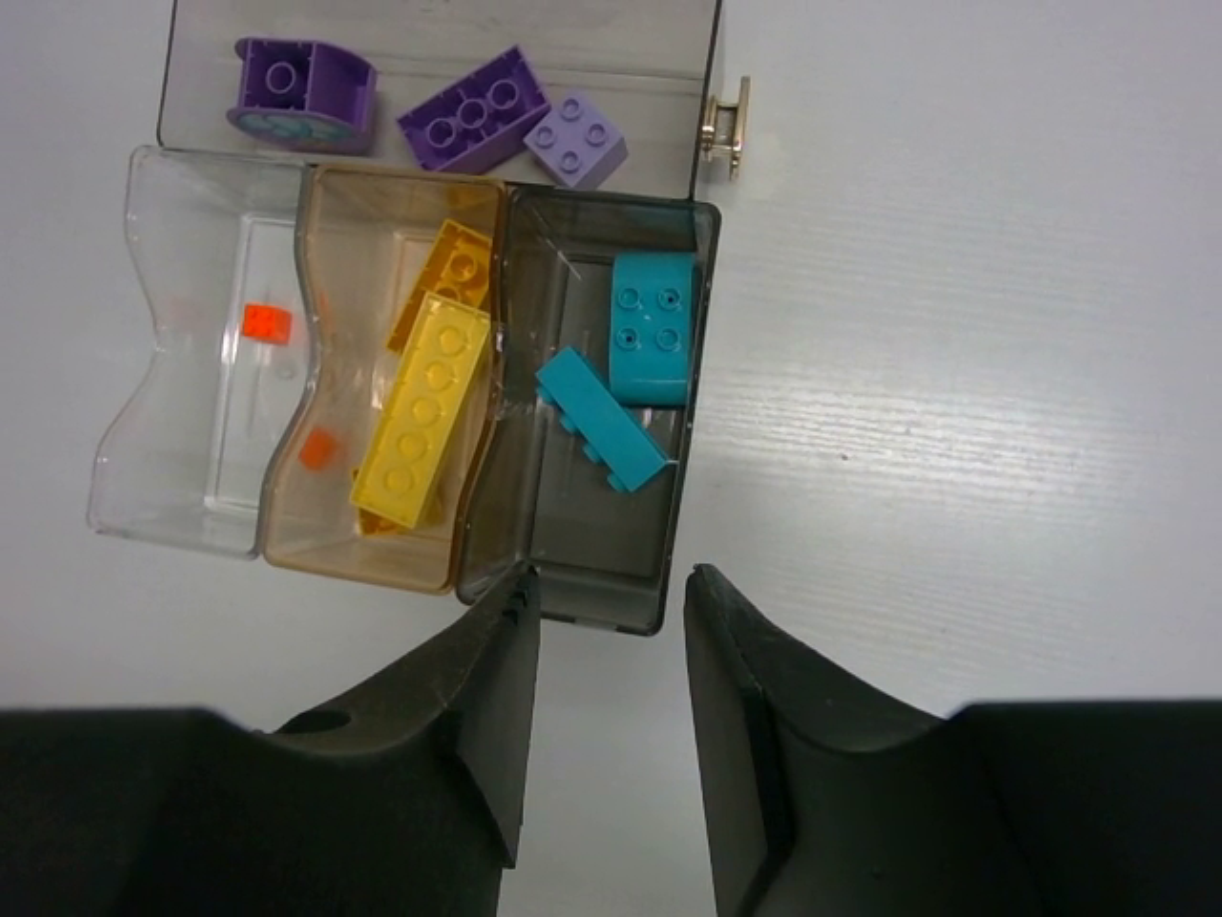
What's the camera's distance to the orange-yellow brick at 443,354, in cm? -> Approximately 31.5 centimetres.
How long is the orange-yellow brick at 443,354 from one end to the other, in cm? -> About 9.4 centimetres.
